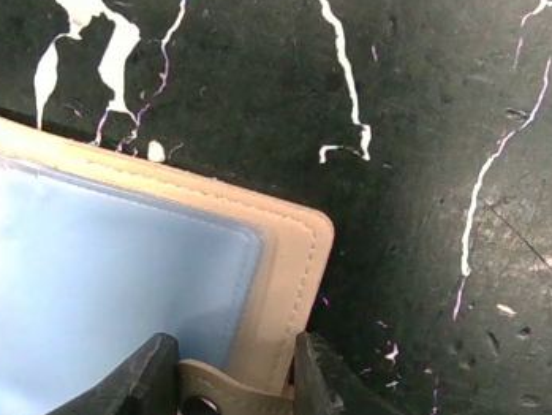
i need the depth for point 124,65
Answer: About 14.0 cm
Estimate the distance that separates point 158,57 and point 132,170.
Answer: About 2.3 cm
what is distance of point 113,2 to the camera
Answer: About 13.7 cm
